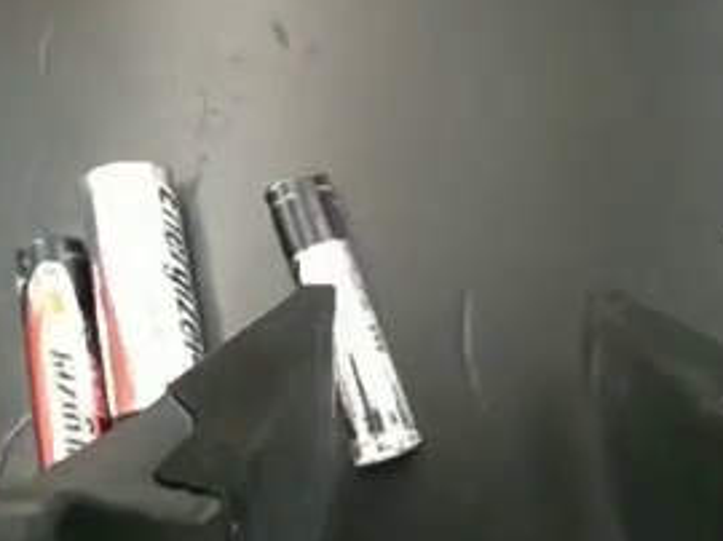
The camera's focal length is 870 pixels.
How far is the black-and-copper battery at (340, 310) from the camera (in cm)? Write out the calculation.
Real size ≈ 4.8 cm
Edge pixels: (295, 178), (391, 459)
Size in pixels = √((391 - 295)² + (459 - 178)²) = 297 px
Depth = focal length · real size / size in pixels = 870 · 4.8 / 297 = 14.1 cm
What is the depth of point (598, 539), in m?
0.135
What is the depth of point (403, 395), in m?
0.140
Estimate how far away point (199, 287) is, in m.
0.146
